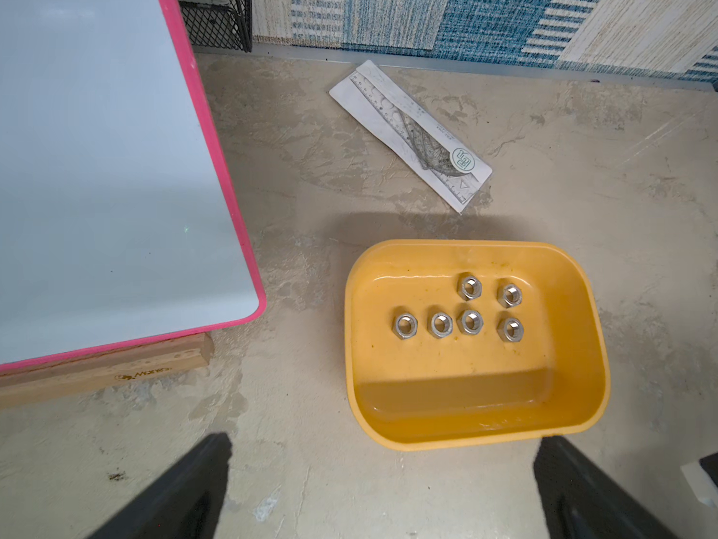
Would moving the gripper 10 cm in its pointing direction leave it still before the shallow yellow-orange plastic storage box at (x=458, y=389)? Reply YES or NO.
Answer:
YES.
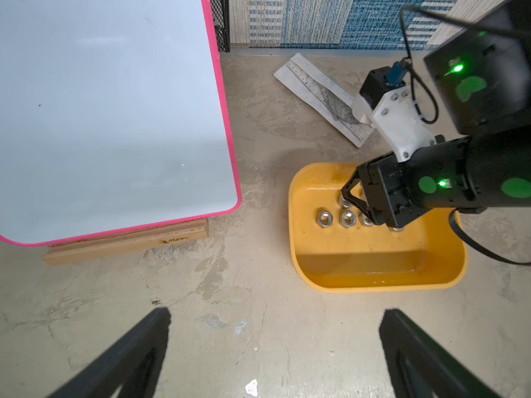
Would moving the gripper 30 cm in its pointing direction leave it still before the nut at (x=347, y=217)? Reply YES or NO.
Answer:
NO.
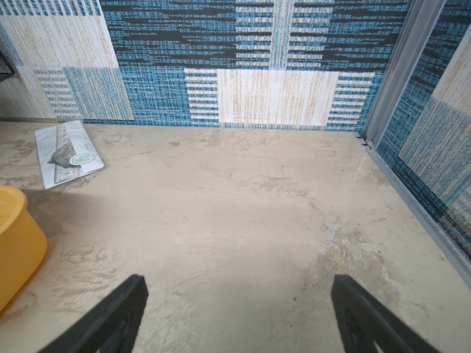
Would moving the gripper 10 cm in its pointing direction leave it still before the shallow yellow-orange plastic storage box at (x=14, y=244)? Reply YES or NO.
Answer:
NO.
